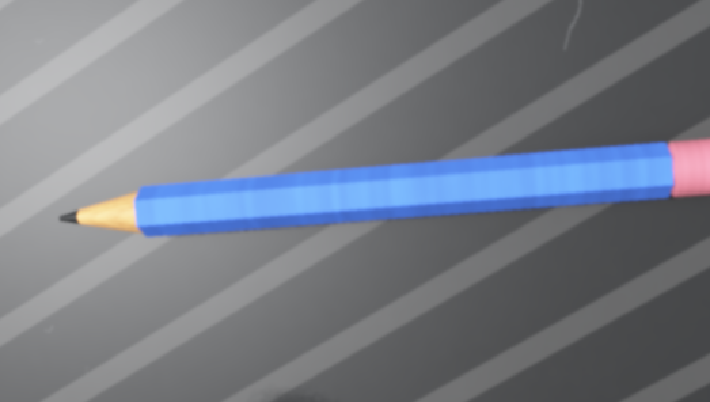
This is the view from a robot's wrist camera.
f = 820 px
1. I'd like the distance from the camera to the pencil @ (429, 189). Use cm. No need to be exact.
14 cm, roughly.
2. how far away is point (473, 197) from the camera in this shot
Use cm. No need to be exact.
Maybe 14 cm.
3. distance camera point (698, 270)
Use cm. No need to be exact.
It's roughly 15 cm from the lens.
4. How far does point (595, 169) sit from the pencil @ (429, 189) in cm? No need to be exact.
~3 cm
